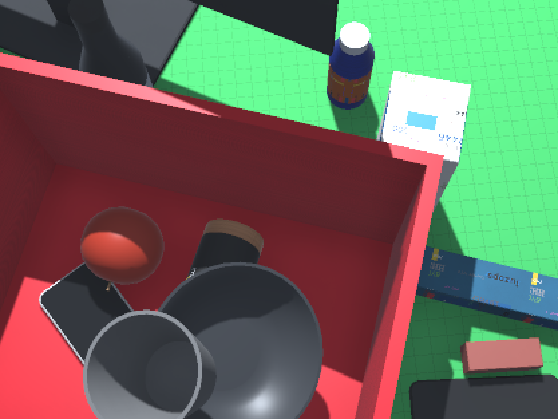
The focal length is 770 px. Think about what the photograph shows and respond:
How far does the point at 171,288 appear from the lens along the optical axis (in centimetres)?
80.0

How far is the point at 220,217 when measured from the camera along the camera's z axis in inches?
32.49

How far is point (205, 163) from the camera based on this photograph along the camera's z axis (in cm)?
73.2

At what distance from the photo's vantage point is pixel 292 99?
2.868 ft

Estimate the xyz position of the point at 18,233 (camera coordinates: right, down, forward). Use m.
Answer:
(-0.267, 0.025, 0.794)

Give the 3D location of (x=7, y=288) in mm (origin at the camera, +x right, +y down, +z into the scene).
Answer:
(-280, 81, 800)

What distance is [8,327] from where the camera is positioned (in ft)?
2.591

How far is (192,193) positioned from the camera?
32.49 inches

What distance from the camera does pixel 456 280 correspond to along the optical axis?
30.12 inches

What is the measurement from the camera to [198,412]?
0.673 meters

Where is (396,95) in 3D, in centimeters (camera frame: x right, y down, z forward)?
(9.9, -9.5, 64.2)

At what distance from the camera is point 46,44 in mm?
891
